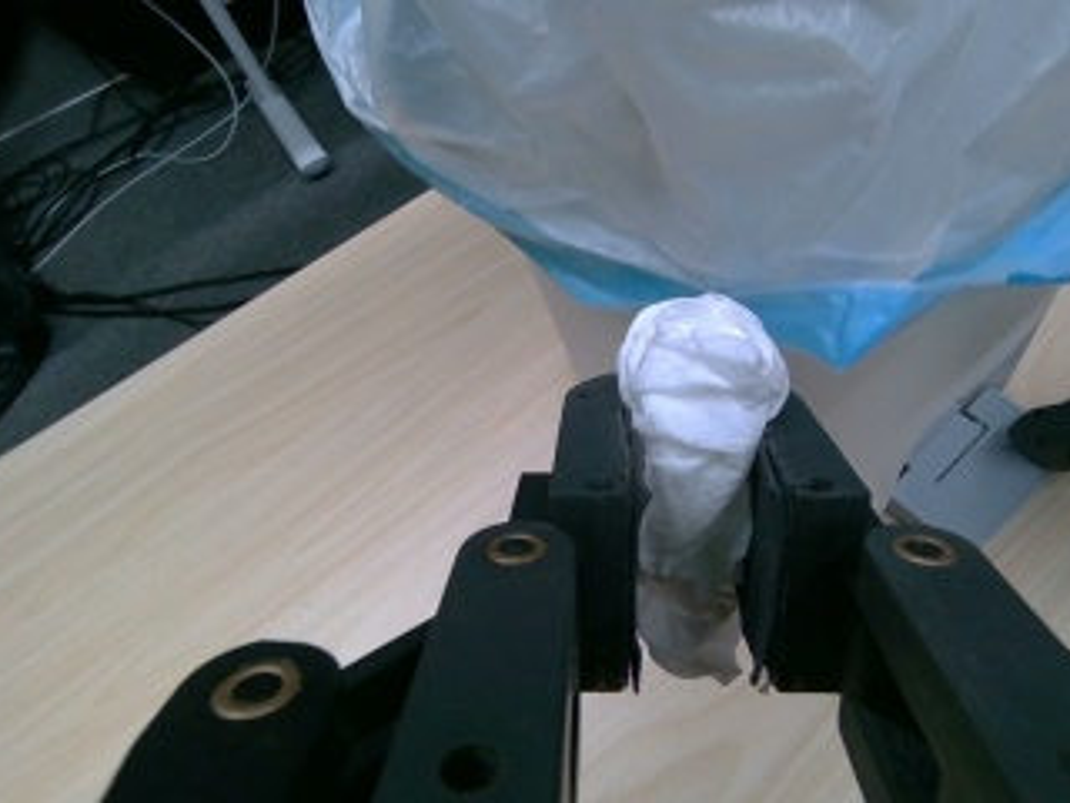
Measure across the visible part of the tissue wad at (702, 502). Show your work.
Real span ≈ 5.5 cm
Edge pixels: (702, 296), (702, 677)
Span in the image = 677 - 296 = 381 px
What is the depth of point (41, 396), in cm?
136.4
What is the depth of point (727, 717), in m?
0.259
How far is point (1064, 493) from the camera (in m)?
0.284
